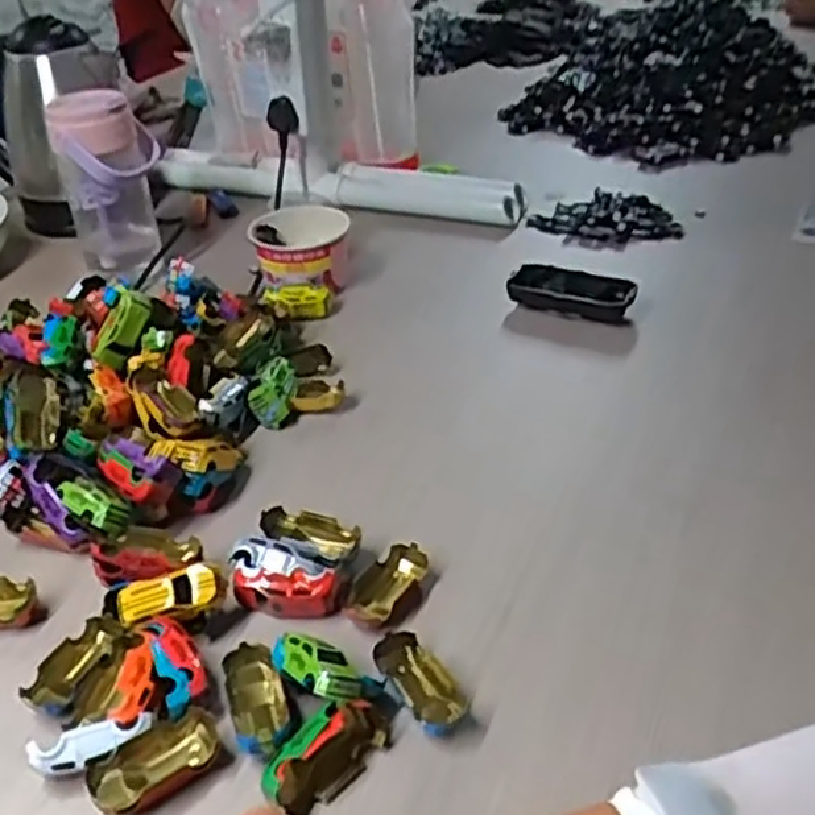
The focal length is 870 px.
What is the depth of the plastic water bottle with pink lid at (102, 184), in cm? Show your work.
Edge pixels: (87, 89), (140, 274)
Real size ≈ 19.0 cm
Size in the image = √((140 - 87)² + (274 - 89)²) = 192 px
Depth = focal length · real size / size in the image = 870 · 19.0 / 192 = 86.1 cm
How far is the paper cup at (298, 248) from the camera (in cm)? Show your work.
Edge pixels: (246, 236), (349, 236)
Real size ≈ 10.1 cm
Size in the image = 349 - 246 = 103 px
Depth = focal length · real size / size in the image = 870 · 10.1 / 103 = 85.3 cm
